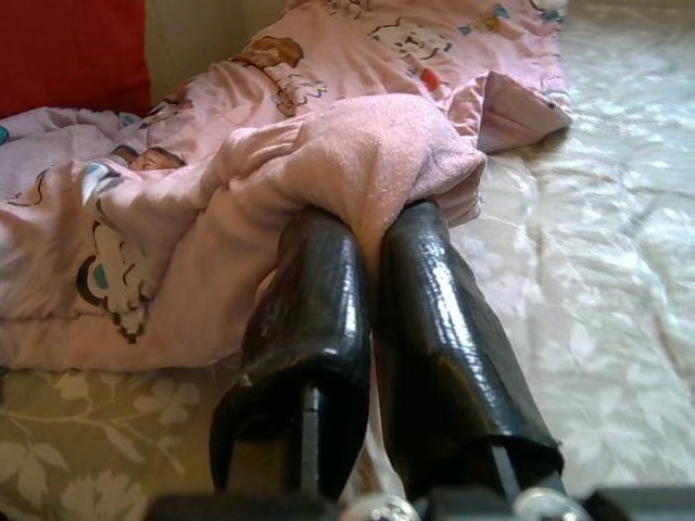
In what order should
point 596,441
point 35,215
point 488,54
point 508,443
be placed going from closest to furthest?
point 508,443, point 596,441, point 35,215, point 488,54

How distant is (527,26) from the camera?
96.7 cm

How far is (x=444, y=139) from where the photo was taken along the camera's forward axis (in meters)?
0.092

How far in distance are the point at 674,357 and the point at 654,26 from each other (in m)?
0.978

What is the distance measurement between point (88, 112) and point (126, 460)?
1.952 ft

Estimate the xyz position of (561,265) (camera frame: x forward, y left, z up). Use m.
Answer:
(0.508, -0.257, -0.011)

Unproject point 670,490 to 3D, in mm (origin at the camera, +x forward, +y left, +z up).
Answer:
(58, -44, -32)

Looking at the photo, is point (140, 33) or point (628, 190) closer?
point (628, 190)

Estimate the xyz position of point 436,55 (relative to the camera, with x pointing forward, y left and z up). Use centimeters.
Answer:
(88.6, -18.9, 41.2)

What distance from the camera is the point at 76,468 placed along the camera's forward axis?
1.167 ft

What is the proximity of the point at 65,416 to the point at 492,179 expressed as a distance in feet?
1.888

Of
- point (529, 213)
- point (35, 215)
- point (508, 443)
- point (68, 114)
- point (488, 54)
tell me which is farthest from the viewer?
point (488, 54)

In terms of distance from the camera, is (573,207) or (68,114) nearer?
(573,207)

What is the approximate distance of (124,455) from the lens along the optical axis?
352 mm

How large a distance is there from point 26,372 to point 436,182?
0.456m

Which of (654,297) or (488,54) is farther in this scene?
(488,54)

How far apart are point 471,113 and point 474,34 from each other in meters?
0.418

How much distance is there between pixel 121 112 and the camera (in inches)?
31.12

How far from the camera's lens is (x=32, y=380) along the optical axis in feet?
1.289

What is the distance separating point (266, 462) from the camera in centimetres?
7.1

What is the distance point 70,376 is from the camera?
1.292 feet

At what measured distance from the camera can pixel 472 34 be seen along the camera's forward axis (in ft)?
3.160

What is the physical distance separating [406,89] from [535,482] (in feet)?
2.538
